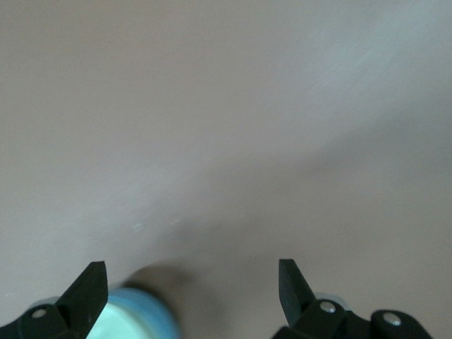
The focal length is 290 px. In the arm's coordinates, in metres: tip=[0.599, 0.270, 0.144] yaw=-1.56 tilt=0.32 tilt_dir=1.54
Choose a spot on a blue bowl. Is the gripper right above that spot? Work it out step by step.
Blue bowl: pixel (150, 314)
Where the gripper would land: (243, 204)
Error right in the image ≈ -0.092 m
Error up in the image ≈ -0.117 m
Image right, in the arm's axes = (cos(yaw), sin(yaw)) = (cos(-1.56), sin(-1.56)) = (0.011, -1.000)
Image up, in the arm's axes = (-sin(yaw), cos(yaw)) = (1.000, 0.011)
Move = error right × image right + error up × image up = -0.092 × (0.011, -1.000) + (-0.117) × (1.000, 0.011) = (-0.118, 0.091) m
Goal = tip + move = (0.599, 0.270) + (-0.118, 0.091) = (0.481, 0.361) m
Length of the move = √((-0.118)² + 0.091²) = 0.149 m
Lined up (within 0.02 m)? 0.149 ≥ 0.02, so no
